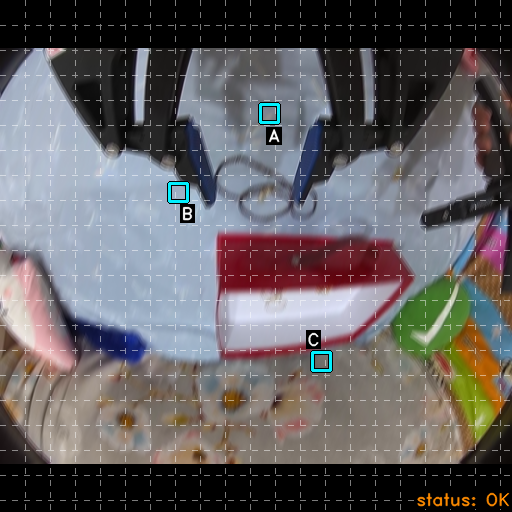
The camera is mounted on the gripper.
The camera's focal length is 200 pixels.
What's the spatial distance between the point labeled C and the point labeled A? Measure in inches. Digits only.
25.5
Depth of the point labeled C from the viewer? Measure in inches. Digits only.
21.0
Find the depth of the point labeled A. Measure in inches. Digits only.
6.5
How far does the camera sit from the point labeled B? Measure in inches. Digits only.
8.4
